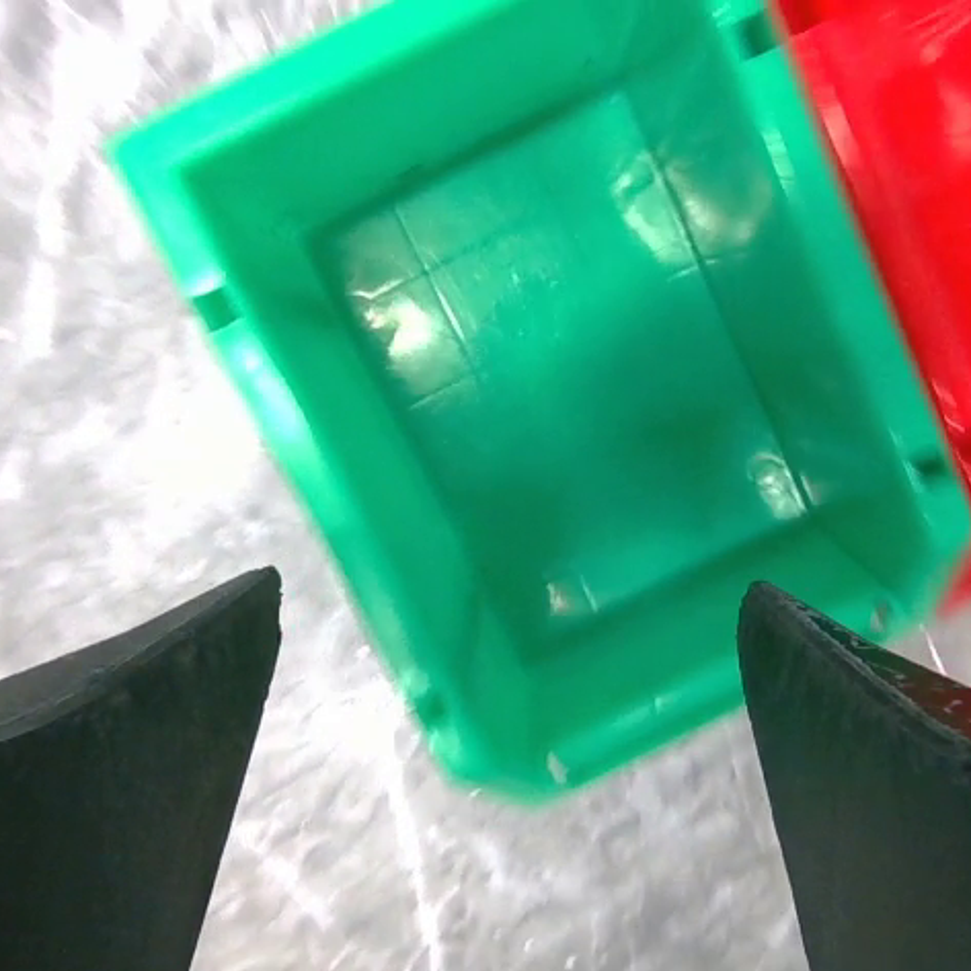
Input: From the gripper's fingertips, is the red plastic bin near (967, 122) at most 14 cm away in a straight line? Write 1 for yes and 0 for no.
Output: 0
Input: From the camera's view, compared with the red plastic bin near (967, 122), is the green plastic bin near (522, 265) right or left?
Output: Left.
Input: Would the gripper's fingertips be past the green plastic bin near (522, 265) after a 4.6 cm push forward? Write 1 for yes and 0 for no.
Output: 0
